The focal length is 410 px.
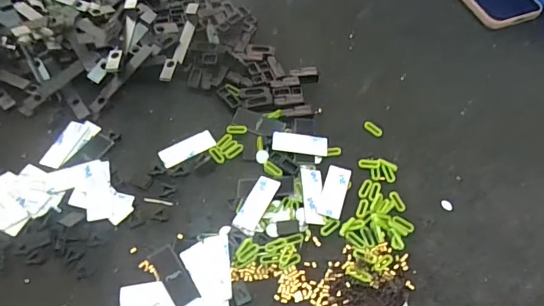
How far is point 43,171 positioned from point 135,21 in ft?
0.59

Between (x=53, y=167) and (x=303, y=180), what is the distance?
224mm

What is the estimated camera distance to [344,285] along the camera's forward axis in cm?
32.2

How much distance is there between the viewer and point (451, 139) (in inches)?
15.70

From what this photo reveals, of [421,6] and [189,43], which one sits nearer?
[189,43]

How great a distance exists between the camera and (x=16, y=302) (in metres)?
0.32

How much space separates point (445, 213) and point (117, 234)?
279mm

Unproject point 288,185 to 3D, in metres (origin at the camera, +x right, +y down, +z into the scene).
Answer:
(0.015, 0.029, 0.367)

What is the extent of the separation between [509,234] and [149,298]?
0.985 ft

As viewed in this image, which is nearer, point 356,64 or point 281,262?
point 281,262

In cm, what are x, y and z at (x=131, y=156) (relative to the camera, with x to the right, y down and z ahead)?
(-12.7, 0.4, 37.9)

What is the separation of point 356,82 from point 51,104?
0.30 metres

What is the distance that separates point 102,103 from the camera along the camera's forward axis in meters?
0.41

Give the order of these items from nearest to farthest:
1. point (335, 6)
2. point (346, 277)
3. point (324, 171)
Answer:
1. point (346, 277)
2. point (324, 171)
3. point (335, 6)

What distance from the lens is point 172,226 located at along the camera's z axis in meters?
0.35

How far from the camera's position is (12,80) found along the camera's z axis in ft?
1.36

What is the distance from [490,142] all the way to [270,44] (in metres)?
0.25

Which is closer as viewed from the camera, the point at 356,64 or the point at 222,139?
the point at 222,139

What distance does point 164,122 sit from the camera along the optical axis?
0.41 m

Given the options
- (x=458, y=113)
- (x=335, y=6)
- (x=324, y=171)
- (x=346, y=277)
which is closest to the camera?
(x=346, y=277)

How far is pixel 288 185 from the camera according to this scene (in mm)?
367

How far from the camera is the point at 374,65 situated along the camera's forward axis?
1.484 ft

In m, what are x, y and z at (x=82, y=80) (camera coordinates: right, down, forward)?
(-0.187, -0.071, 0.415)
